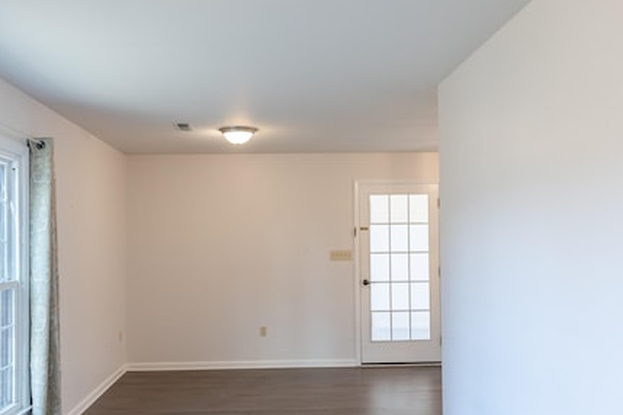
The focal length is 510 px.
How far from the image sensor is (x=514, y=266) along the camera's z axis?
2352 millimetres

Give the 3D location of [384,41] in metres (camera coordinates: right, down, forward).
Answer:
(0.35, -0.80, 2.56)

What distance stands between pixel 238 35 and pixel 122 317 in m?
4.05

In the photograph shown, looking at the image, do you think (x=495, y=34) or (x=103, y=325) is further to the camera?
(x=103, y=325)

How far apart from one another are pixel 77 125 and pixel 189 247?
6.58 feet

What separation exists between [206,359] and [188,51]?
3999 millimetres

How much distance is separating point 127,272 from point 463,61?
4267 mm

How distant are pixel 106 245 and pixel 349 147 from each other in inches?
106

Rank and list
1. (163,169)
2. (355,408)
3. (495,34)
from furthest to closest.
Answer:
(163,169)
(355,408)
(495,34)

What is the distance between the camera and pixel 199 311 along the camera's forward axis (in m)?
5.70

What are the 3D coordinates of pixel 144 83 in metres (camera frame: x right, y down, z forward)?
(-1.02, -0.75, 3.09)

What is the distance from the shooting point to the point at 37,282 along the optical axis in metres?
3.21

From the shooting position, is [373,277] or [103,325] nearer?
[103,325]

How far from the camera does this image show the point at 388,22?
92.1 inches

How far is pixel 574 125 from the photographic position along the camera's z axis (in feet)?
6.31

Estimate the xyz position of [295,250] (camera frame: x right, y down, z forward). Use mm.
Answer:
(-191, 492, 5824)

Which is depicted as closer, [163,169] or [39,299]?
[39,299]

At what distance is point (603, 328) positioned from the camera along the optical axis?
1.73m

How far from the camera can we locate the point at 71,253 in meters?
4.01

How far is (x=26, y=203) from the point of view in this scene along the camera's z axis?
10.8 feet

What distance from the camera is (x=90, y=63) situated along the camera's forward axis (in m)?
2.71

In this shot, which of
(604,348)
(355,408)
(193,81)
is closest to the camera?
(604,348)

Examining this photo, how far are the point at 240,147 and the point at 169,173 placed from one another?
975mm
